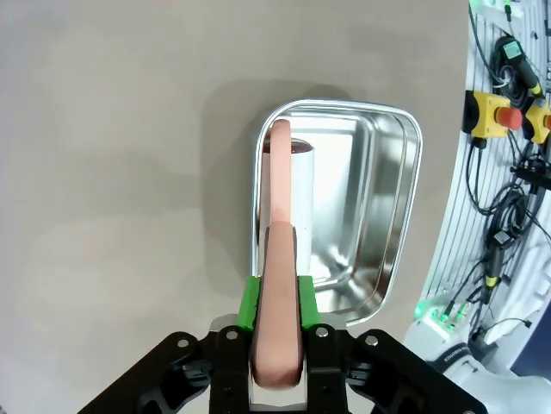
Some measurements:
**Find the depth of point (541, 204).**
It's about 624 mm away.

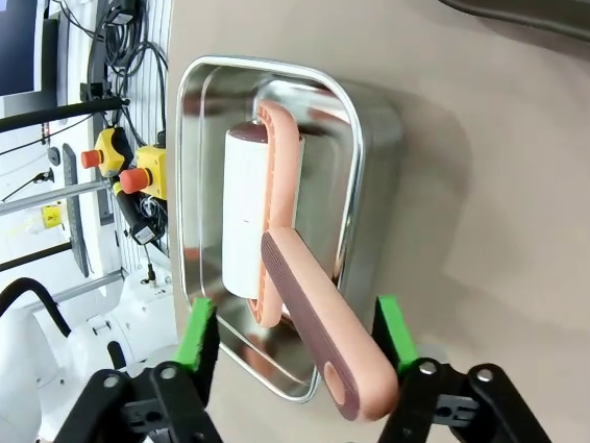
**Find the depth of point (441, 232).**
It's about 183 mm away.

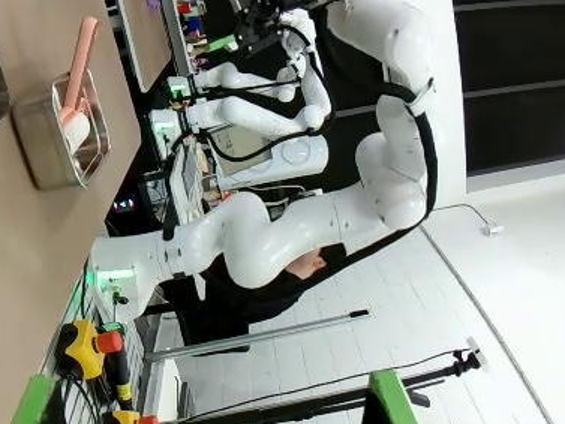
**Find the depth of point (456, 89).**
It's about 4761 mm away.

